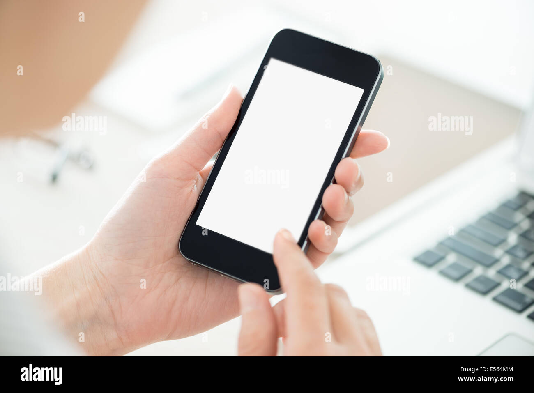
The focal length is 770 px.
The smartphone measures 54 millimeters across.
To grasp the black phone bezel, the gripper must open about 53 millimeters.
At full length, the black phone bezel measures close to 122 millimeters.
The actual length of the keyboard key seen at (469,252) is close to 31 millimeters.
